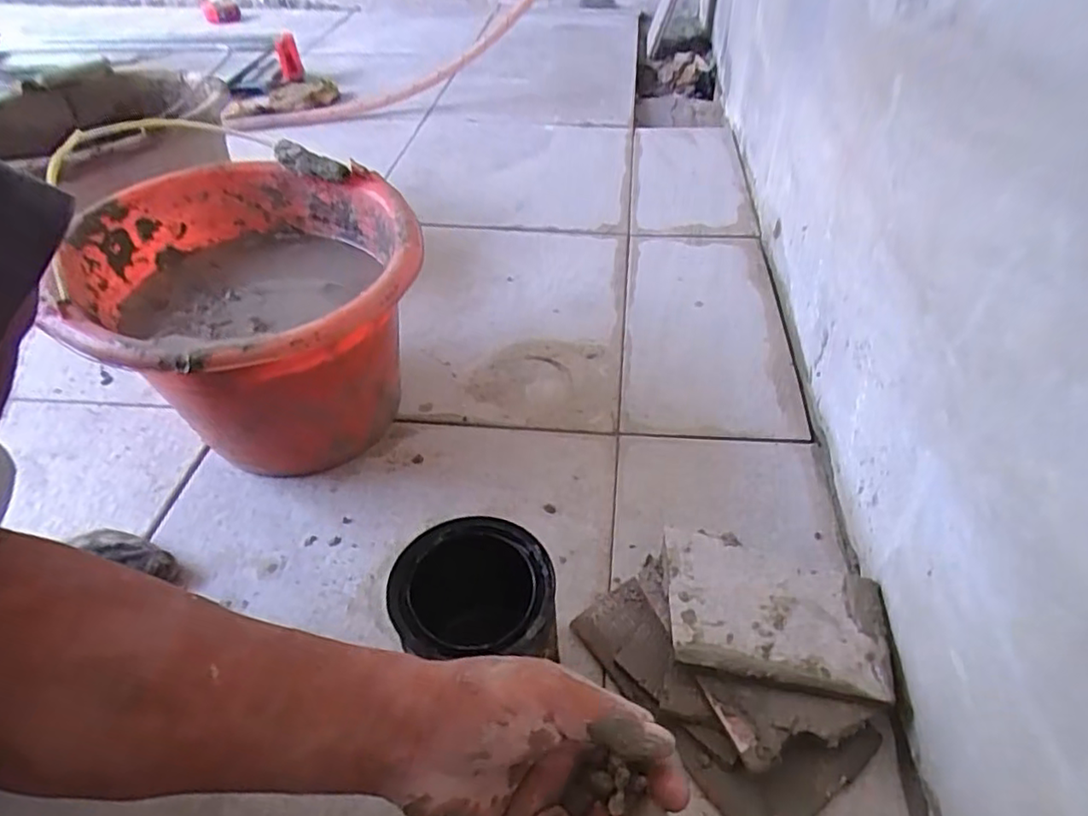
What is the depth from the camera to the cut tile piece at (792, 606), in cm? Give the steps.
Opposite edges: (666, 592), (887, 641)
Physical span across the line of sight ≈ 16.2 cm
Span in the image = √((887 - 666)² + (641 - 592)²) = 226 px
Focal length ≈ 630 px
Distance = focal length × physical span / span in the image = 630 × 16.2 / 226 = 45.2 cm
